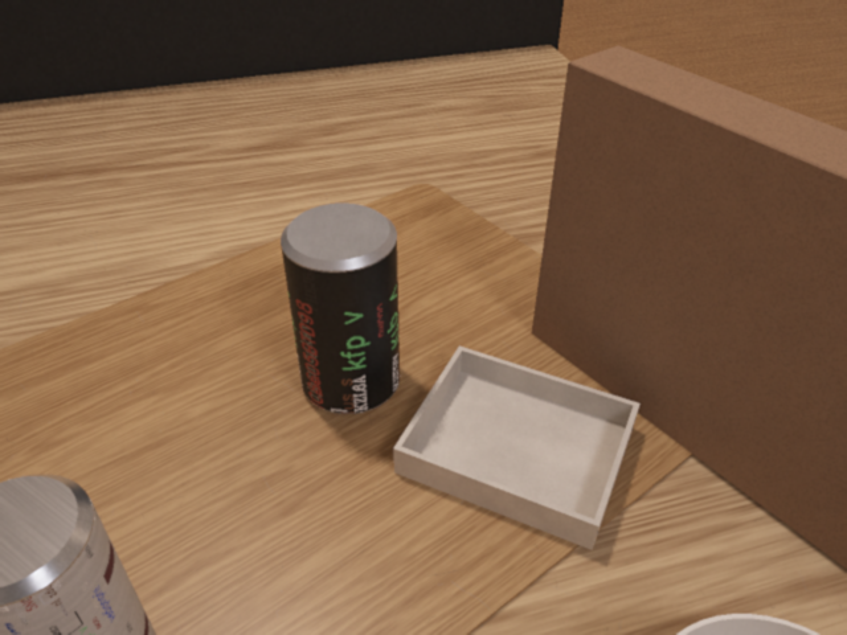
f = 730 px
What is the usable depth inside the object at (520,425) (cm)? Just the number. 1.9
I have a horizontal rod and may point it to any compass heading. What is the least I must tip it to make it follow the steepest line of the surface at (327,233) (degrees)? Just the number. 0
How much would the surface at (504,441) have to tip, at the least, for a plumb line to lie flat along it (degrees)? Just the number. 90
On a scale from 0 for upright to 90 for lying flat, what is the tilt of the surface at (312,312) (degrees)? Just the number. 0
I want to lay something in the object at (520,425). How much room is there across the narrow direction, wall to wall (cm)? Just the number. 9.0
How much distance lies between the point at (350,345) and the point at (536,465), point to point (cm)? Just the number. 13.2
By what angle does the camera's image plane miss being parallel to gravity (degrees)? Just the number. 41
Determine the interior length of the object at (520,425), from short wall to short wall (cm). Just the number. 11.4
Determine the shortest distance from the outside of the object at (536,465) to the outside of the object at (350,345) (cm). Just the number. 2.8
